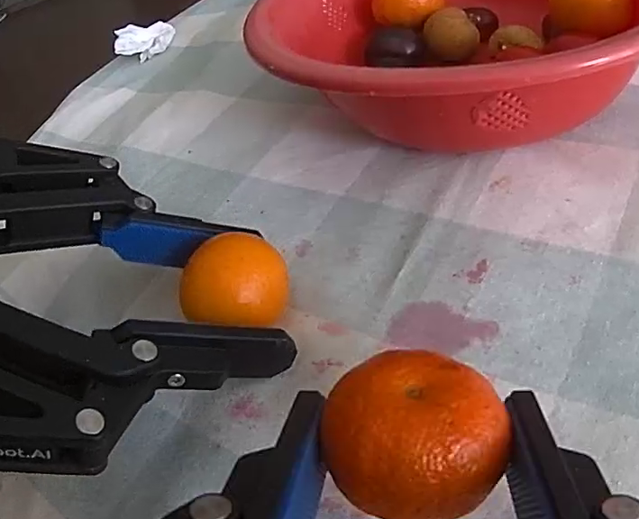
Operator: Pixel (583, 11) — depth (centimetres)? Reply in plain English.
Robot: Seen from the camera, pixel (583, 11) lies at a depth of 20.4 cm.
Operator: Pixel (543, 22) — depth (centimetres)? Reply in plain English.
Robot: Seen from the camera, pixel (543, 22) lies at a depth of 23.3 cm.
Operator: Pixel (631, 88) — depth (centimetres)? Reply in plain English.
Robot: Seen from the camera, pixel (631, 88) lies at a depth of 21.1 cm.
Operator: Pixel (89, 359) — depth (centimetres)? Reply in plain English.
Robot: Seen from the camera, pixel (89, 359) lies at a depth of 13.3 cm.
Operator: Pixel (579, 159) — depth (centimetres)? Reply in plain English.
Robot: Seen from the camera, pixel (579, 159) lies at a depth of 19.4 cm.
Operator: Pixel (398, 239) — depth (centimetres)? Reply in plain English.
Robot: Seen from the camera, pixel (398, 239) lies at a depth of 19.7 cm.
